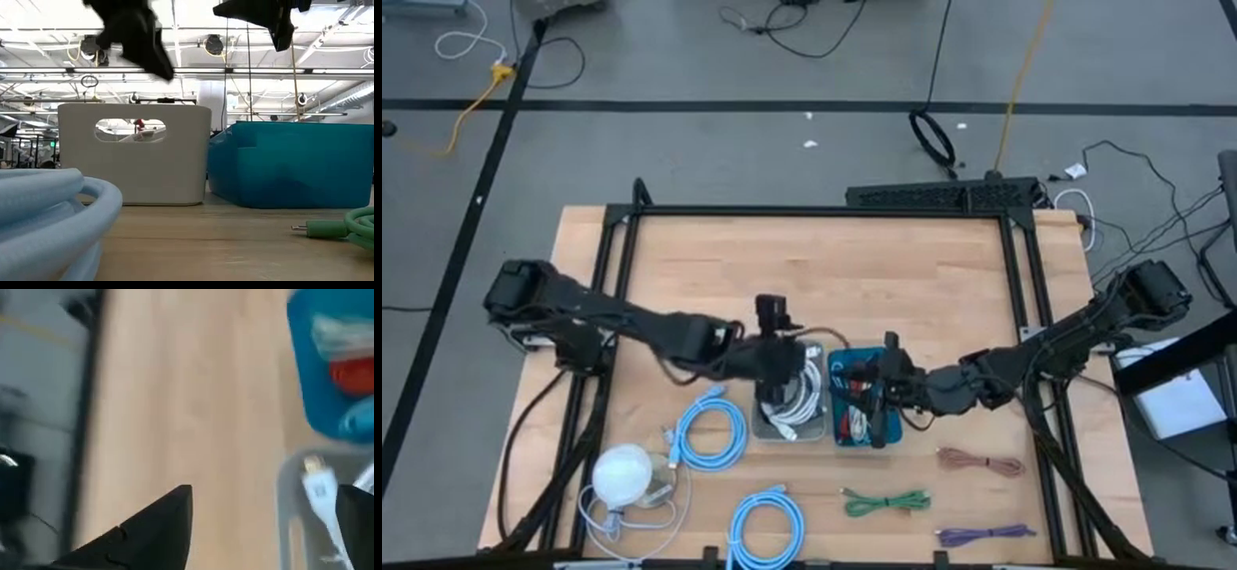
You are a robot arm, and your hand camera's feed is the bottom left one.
By my estimate, the white USB plug seen at (x=318, y=487) is 180 mm from the camera.
By my estimate, pixel (x=136, y=372) is 460 mm from the camera.
By my estimate, pixel (x=192, y=323) is 414 mm from the camera.
By my estimate, pixel (x=21, y=342) is 3364 mm from the camera.
By my estimate, pixel (x=36, y=484) is 2455 mm from the camera.
By my estimate, pixel (x=0, y=483) is 2381 mm from the camera.
Pixel (x=168, y=442) is at a depth of 379 mm.
